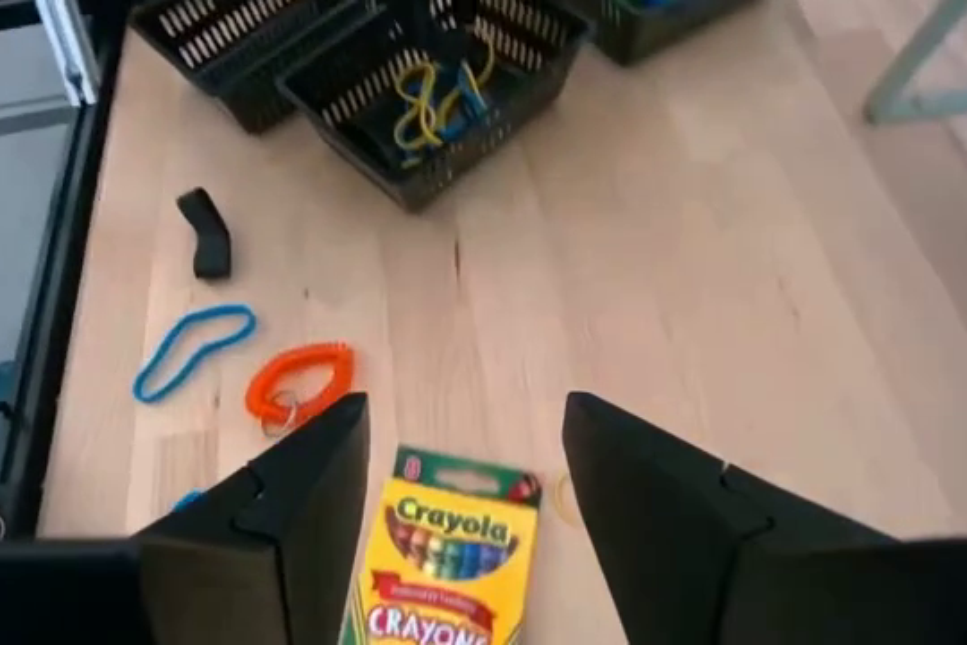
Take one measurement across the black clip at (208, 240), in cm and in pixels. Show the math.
Physical size ≈ 5.6 cm
Edges: (195, 188), (218, 278)
Apparent size = √((218 − 195)² + (278 − 188)²) = 93 px
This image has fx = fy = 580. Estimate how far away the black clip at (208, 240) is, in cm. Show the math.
Distance from the camera = focal length × physical size / apparent size = 580 × 5.6 / 93 = 34.9 cm
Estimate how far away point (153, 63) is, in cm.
44.1
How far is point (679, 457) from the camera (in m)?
0.077
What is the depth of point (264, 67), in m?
0.346
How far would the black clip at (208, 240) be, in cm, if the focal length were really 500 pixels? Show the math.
Distance from the camera = focal length × physical size / apparent size = 500 × 5.6 / 93 = 30.1 cm
